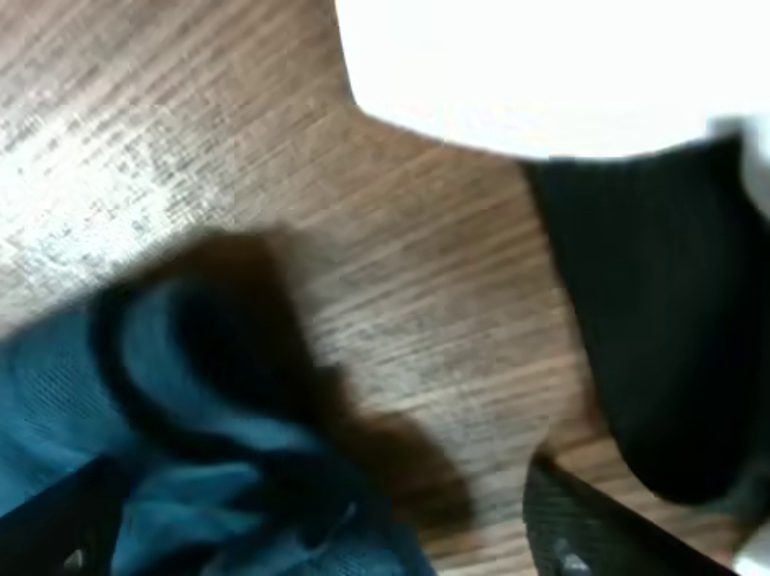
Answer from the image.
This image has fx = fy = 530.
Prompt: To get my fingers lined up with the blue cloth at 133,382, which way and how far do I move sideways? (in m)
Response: Left: 0.03 m

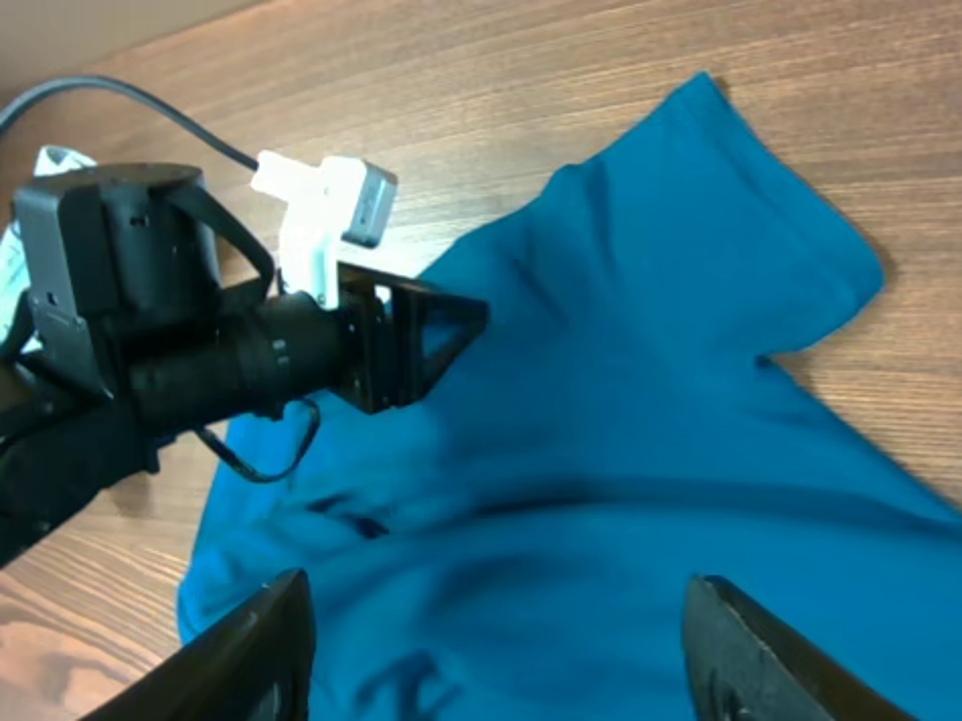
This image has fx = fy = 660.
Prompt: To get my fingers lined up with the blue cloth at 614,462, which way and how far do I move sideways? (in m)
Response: Right: 0.06 m

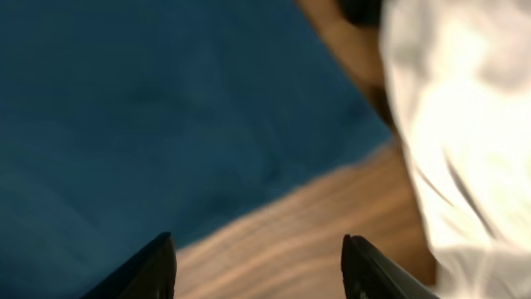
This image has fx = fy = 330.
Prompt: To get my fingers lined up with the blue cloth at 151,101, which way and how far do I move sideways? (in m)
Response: Left: 0.07 m

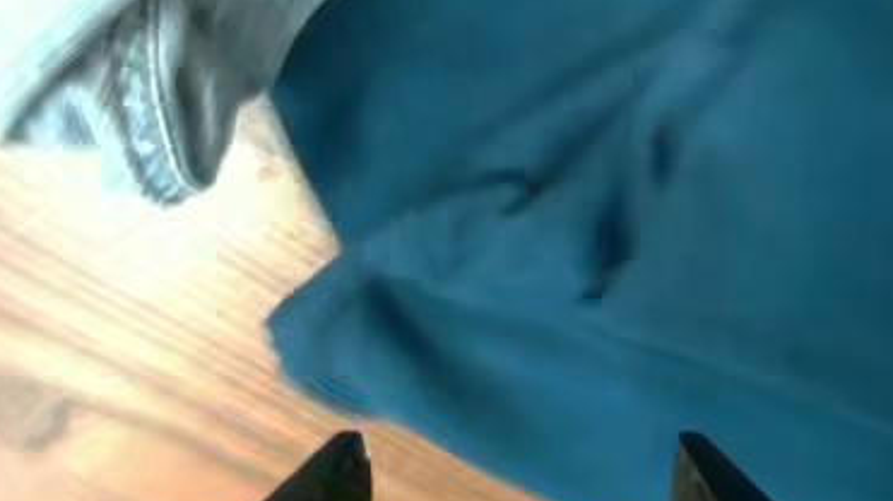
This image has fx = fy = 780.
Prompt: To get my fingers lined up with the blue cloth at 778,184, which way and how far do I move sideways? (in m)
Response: Right: 0.07 m

